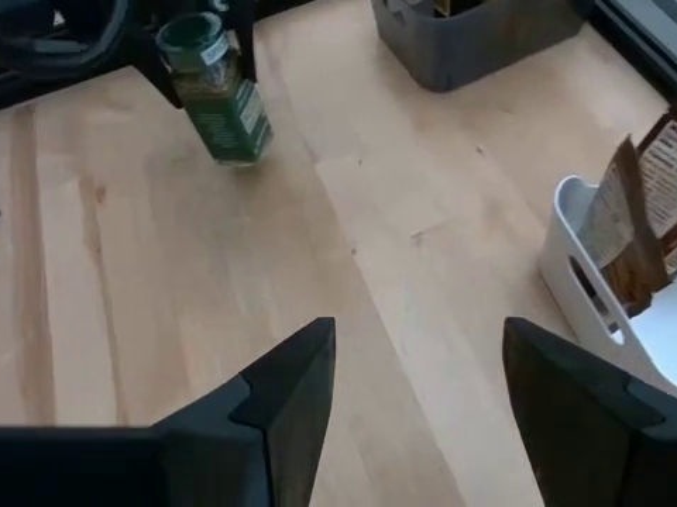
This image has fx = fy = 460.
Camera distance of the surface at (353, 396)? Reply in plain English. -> 30.5 cm from the camera.
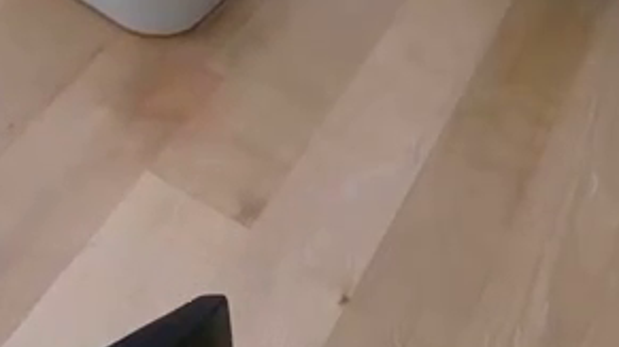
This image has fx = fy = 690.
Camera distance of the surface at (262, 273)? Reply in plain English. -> 26.2 cm from the camera.
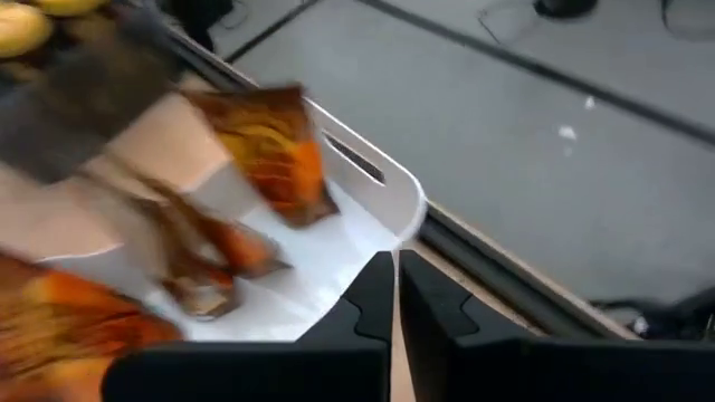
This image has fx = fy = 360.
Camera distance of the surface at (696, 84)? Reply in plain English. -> 130.1 cm from the camera.
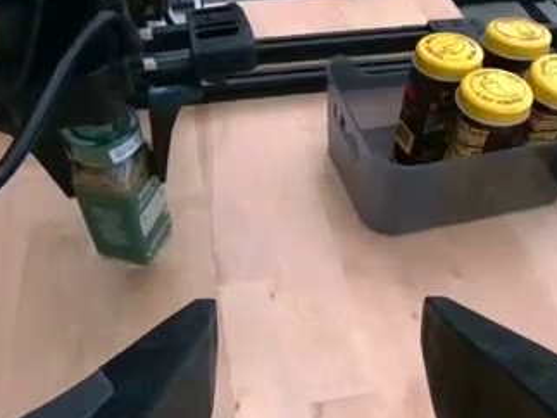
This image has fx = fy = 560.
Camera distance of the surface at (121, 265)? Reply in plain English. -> 41.6 cm from the camera.
